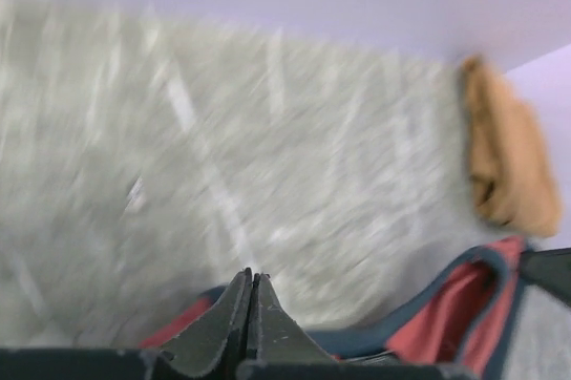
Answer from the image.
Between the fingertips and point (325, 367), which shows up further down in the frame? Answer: point (325, 367)
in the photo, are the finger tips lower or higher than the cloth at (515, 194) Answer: lower
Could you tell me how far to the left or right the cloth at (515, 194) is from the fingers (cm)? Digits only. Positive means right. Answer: 26.6
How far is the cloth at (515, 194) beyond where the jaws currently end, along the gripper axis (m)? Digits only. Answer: 0.232
